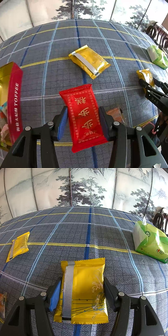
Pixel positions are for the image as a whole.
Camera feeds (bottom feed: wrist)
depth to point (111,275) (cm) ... 13
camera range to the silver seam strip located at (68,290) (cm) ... 9
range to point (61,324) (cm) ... 7
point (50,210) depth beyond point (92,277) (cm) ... 28
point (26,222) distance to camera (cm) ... 30
